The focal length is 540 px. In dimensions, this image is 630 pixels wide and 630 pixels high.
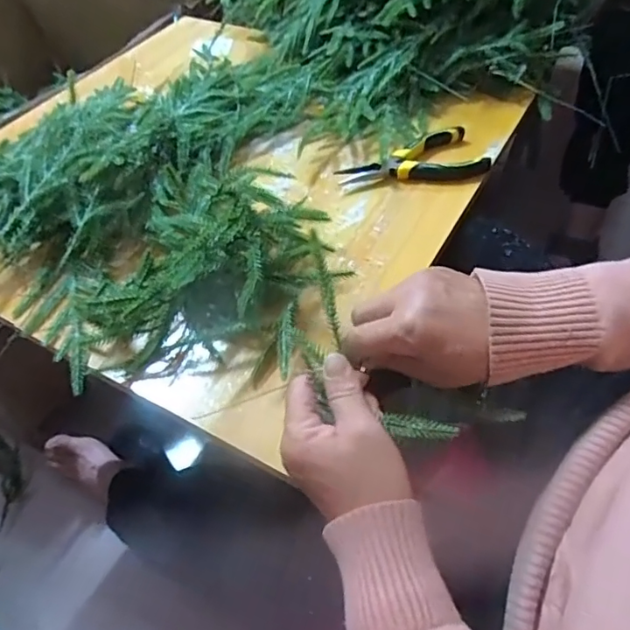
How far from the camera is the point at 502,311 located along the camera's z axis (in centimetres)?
31.0

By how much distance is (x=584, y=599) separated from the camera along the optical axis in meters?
0.244

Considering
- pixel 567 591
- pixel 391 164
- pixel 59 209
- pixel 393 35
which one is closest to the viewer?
pixel 567 591

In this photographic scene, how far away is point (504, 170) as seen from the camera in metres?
1.129

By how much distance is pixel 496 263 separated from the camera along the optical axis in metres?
0.517

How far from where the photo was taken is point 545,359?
311mm

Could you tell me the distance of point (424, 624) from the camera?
0.849 feet

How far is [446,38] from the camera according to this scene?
0.649 m

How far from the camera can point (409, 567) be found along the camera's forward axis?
0.275 meters

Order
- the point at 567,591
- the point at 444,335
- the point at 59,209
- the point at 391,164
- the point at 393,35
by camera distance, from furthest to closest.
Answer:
the point at 393,35
the point at 391,164
the point at 59,209
the point at 444,335
the point at 567,591

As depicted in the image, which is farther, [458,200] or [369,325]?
[458,200]

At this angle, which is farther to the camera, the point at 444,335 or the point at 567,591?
the point at 444,335

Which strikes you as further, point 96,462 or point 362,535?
point 96,462

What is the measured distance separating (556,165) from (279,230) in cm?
84.9

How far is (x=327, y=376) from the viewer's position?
1.079ft

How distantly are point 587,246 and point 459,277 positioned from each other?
2.954ft

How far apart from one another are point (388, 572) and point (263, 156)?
0.478m

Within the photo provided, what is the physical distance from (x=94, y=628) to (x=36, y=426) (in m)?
0.329

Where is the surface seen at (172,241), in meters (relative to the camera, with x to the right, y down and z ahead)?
(-0.121, -0.062, 0.459)

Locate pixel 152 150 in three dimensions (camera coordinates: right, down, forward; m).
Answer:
(-0.166, -0.169, 0.550)

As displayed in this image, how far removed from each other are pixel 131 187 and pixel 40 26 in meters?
0.873

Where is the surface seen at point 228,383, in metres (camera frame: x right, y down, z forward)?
(-0.068, 0.054, 0.423)

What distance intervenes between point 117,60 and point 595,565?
85.7 centimetres
